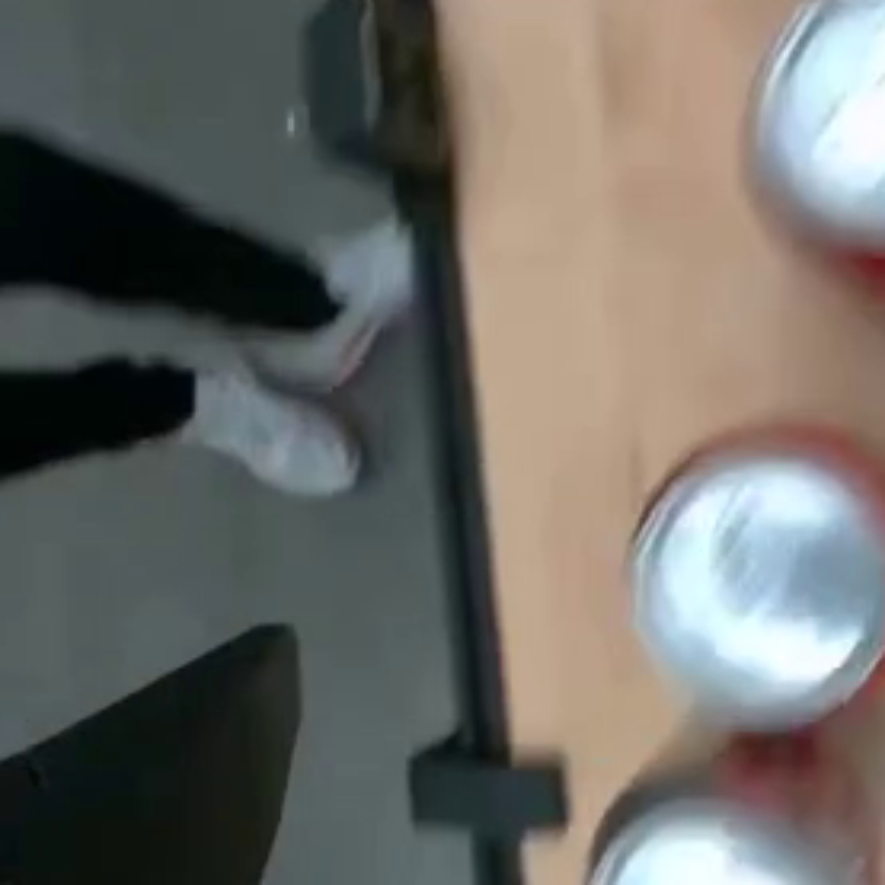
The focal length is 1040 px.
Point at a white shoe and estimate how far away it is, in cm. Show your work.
Position in the image: (276, 432)
Edge pixels: (195, 403), (356, 475)
Apparent span = √((356 − 195)² + (475 − 403)²) = 176 px
Physical span ≈ 20.9 cm
Distance = focal length × physical span / apparent span = 1040 × 20.9 / 176 = 123.5 cm
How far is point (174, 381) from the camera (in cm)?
120.3
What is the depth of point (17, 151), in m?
0.818
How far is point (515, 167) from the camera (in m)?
0.355
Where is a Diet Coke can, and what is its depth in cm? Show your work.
Position in the image: (781, 573)
Edge pixels: (766, 428), (789, 728)
Apparent span = √((789 − 766)² + (728 − 428)²) = 301 px
Physical span ≈ 6.1 cm
Distance = focal length × physical span / apparent span = 1040 × 6.1 / 301 = 21.1 cm
